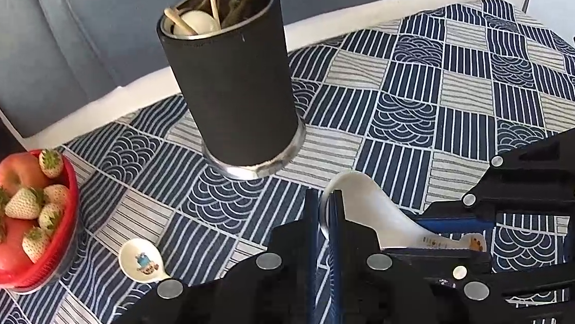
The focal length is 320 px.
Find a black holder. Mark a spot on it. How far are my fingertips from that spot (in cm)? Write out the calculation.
Where the fingertips would meet: pixel (319, 203), depth ≈ 13.1 cm
Black holder: pixel (231, 73), depth ≈ 23.1 cm
Forward = object depth − fingertip depth = 23.1 − 13.1 = 10.0 cm
Right of the fingertips ≈ -6.6 cm
Down from the fingertips ≈ -7.1 cm
Straight-line distance = √(forward² + right² + down²) = √(10.0² + (-6.6)² + (-7.1)²) = 13.9 cm
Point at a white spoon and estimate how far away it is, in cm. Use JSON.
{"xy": [140, 261], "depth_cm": 24.5}
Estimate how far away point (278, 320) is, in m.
0.07
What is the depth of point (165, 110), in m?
0.39
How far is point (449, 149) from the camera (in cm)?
32.0
